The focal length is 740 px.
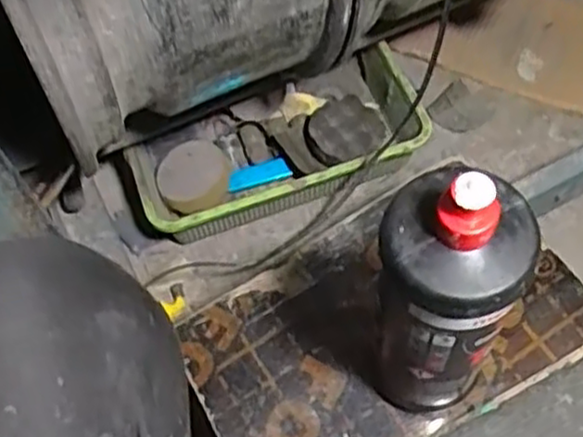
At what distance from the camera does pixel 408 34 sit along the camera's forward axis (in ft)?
3.07

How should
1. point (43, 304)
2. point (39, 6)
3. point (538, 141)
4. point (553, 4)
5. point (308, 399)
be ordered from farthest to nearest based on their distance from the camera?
point (553, 4) → point (538, 141) → point (308, 399) → point (39, 6) → point (43, 304)

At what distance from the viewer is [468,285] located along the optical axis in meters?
0.36

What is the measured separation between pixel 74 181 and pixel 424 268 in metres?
0.46

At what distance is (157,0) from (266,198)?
0.33 m

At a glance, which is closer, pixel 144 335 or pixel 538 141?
pixel 144 335

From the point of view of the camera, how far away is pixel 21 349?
25.8 cm

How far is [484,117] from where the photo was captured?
0.89 metres

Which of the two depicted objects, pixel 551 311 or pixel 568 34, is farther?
pixel 568 34

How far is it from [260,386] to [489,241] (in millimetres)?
274

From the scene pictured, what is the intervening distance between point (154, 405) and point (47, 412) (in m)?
0.05

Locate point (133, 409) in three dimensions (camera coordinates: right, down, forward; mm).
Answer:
(-61, 74, 288)

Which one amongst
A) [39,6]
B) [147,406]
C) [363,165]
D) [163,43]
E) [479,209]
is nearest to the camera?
[147,406]

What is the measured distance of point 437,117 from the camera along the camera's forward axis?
886mm

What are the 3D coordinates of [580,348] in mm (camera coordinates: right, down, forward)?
(226, 102, 570)

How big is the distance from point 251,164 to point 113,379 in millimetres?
581

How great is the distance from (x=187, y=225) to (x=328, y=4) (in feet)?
0.98

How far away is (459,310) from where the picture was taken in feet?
1.20

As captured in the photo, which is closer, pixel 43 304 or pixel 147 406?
pixel 43 304

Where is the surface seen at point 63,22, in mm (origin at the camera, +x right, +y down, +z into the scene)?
(-137, -118, 447)

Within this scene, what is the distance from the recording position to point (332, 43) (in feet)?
1.94

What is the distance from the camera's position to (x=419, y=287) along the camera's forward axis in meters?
0.36

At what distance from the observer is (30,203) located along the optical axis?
310 millimetres
